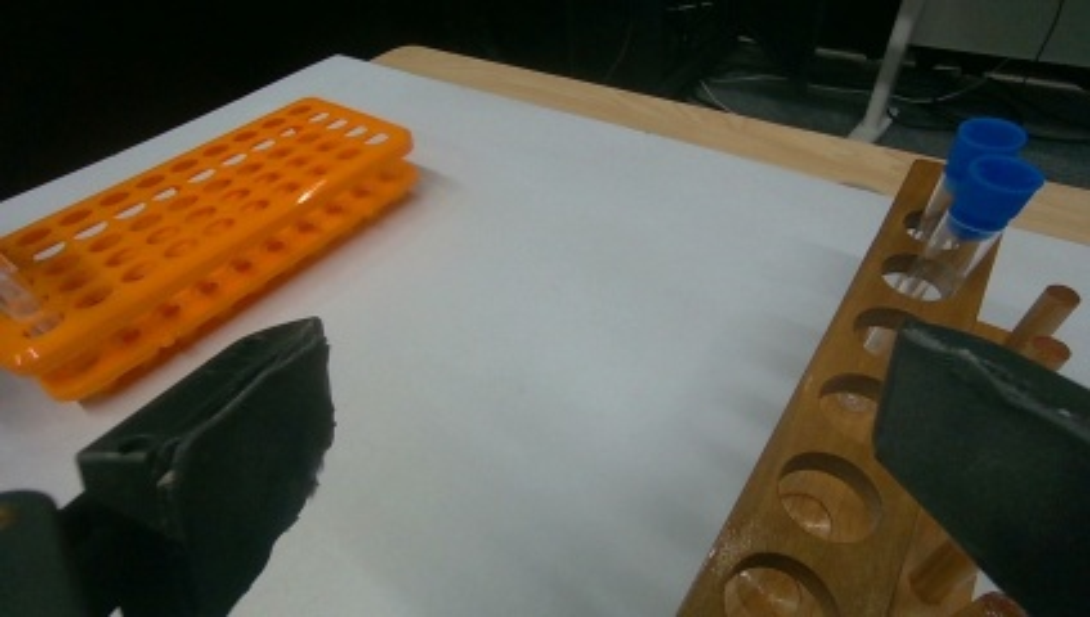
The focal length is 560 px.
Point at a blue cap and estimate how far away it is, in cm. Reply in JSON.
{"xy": [1001, 183], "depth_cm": 14.7}
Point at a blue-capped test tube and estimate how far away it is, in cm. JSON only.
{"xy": [988, 134], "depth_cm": 16.2}
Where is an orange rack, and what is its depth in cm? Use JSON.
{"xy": [142, 263], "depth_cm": 28.9}
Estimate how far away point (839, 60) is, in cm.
192.6
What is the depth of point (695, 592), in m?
0.119
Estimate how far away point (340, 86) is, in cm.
55.9
